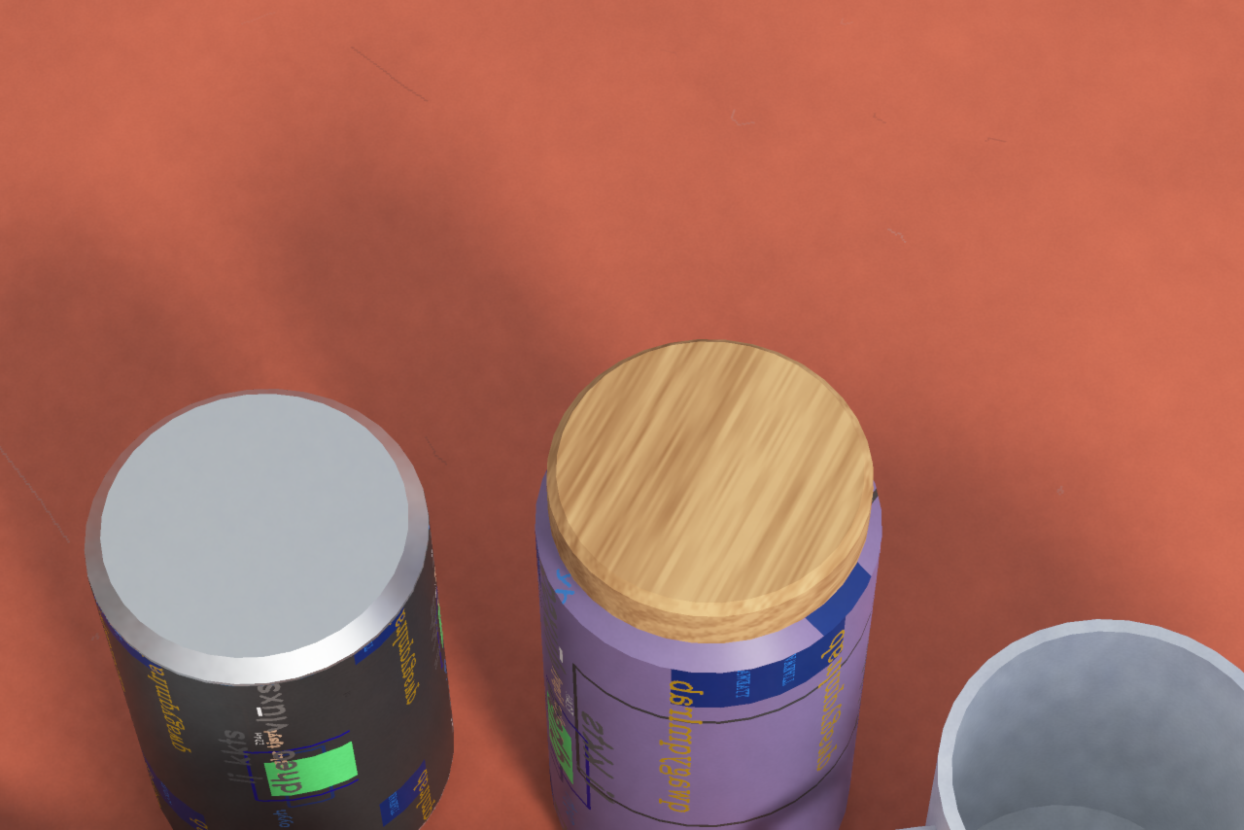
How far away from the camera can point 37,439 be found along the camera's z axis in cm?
78.6

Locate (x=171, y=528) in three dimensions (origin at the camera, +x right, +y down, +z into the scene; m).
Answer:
(-0.096, 0.024, 0.643)

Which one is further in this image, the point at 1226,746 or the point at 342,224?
the point at 342,224

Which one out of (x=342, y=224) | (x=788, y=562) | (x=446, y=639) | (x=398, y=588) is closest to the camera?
(x=788, y=562)

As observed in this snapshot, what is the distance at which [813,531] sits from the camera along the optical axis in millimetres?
601

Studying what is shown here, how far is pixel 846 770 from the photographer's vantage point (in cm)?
69.3

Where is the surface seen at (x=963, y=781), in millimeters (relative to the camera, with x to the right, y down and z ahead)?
(78, 83, 683)

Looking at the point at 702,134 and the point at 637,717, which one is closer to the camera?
the point at 637,717

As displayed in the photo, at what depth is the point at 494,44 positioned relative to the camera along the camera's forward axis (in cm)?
85.8

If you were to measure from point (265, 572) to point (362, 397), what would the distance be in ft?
0.527

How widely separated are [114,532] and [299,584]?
0.043 m

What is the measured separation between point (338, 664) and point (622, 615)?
0.067 meters

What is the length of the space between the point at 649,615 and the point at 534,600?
0.164m

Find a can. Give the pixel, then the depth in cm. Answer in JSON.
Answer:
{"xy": [275, 616], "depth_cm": 63.1}

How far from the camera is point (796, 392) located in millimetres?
619

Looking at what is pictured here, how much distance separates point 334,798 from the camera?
26.68 inches

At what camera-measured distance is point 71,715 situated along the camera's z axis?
0.742 metres

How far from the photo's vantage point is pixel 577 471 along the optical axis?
0.609 m
